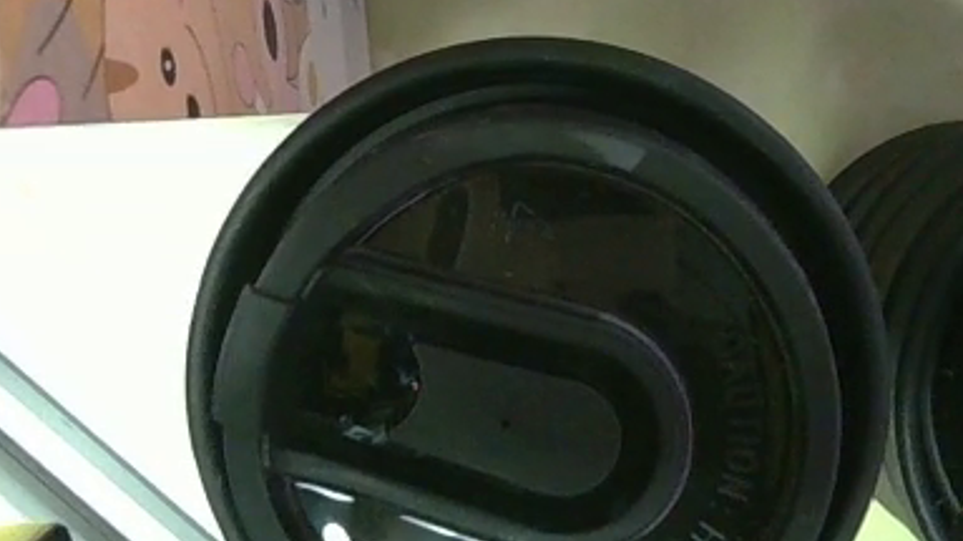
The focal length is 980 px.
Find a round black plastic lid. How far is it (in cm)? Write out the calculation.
Location: (534, 388)
Edge pixels: (199, 454), (876, 341)
Apparent size = sqrt((876 - 199)^2 + (454 - 341)^2) = 686 px
Real size: about 8.0 cm
Depth = focal length * real size / apparent size = 980 * 8.0 / 686 = 11.4 cm
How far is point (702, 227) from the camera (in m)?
0.110
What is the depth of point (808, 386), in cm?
10.9
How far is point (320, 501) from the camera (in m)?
0.113
